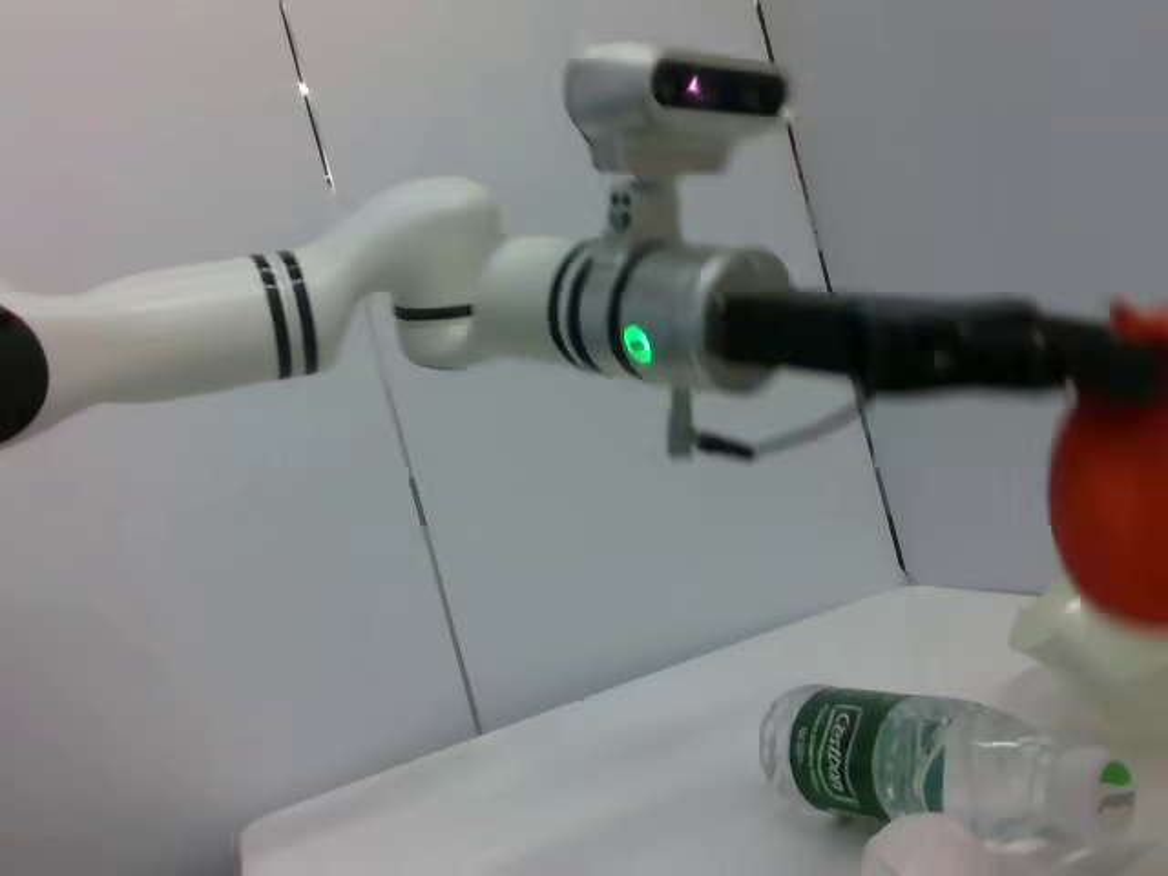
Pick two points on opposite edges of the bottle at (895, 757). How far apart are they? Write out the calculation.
Real span ≈ 17.4 cm
Endpoints: (762, 736), (1133, 795)
Apparent span = √((1133 − 762)² + (795 − 736)²) = 376 px
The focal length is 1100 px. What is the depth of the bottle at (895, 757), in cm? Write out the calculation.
Distance from the camera = focal length × real span ÷ apparent span = 1100 × 17.4 ÷ 376 = 50.9 cm
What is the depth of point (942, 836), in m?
0.406
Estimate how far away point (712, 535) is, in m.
0.973
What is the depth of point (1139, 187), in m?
0.688
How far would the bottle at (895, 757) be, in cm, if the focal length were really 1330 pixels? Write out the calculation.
Distance from the camera = focal length × real span ÷ apparent span = 1330 × 17.4 ÷ 376 = 61.5 cm
